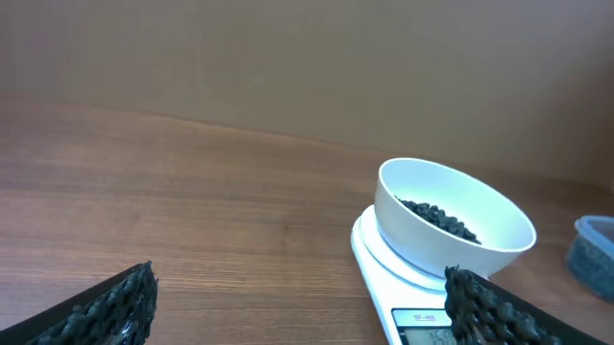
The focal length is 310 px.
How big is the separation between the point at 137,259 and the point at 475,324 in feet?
0.98

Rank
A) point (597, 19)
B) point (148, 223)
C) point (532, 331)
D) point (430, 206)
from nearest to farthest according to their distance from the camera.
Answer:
point (532, 331), point (148, 223), point (430, 206), point (597, 19)

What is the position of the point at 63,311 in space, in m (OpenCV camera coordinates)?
(-0.050, 0.029, 0.064)

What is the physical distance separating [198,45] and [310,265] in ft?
1.35

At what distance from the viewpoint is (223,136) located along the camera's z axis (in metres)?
0.56

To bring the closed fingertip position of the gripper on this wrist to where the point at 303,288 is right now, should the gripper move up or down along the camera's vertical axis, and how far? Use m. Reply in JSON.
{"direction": "down", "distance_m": 0.083}

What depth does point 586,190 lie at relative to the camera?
2.582ft

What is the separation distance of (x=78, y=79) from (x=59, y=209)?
307 millimetres

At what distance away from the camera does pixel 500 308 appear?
0.240ft

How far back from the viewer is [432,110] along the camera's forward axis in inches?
25.67

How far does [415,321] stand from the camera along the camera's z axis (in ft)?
0.93

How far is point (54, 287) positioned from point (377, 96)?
56.0 cm

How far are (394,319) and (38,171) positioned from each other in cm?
43.0

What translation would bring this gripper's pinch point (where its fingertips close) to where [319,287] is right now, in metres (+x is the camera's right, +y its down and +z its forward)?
(0.013, 0.083, 0.224)

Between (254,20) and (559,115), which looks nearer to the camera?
(254,20)

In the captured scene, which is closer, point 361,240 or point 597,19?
point 361,240

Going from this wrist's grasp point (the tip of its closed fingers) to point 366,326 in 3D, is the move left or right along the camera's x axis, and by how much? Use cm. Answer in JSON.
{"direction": "right", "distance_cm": 5.7}

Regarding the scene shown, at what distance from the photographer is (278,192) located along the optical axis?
449mm

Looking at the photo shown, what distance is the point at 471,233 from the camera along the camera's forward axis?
0.38 meters

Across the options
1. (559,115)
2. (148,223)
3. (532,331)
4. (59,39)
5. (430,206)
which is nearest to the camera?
(532,331)

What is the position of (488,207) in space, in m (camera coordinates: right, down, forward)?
(0.221, 0.042, 0.378)

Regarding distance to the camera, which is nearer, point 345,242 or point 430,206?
point 345,242

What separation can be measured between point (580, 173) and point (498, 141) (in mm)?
305

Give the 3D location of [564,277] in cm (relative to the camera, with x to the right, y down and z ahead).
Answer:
(36.3, 14.8, 43.6)

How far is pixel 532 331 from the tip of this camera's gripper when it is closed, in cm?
5.7

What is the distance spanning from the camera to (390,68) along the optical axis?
1.942 ft

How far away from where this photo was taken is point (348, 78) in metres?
0.59
